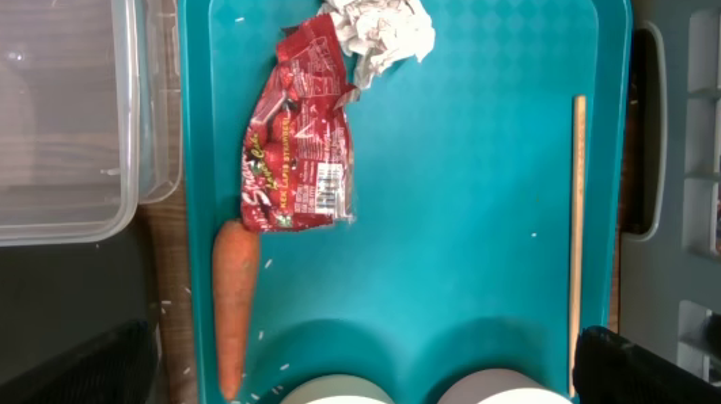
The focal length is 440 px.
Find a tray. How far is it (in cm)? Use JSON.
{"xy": [409, 298], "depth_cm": 32.7}
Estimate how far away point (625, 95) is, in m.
0.315
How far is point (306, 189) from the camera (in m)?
0.283
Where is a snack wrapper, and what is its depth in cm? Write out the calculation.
Position in the image: (298, 151)
Endpoints: (295, 229), (301, 23)
Size in the image = √((301 − 295)² + (229 − 23)²) = 206 px
Actual size ≈ 12.6 cm
Depth = focal length × actual size / size in the image = 440 × 12.6 / 206 = 26.9 cm
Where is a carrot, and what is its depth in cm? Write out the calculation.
Position in the image: (236, 241)
Endpoints: (215, 309), (250, 309)
Size in the image = 250 − 215 = 35 px
Actual size ≈ 2.2 cm
Depth = focal length × actual size / size in the image = 440 × 2.2 / 35 = 27.7 cm
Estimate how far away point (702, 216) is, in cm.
28.6
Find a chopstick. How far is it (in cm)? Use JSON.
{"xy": [577, 186], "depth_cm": 33.2}
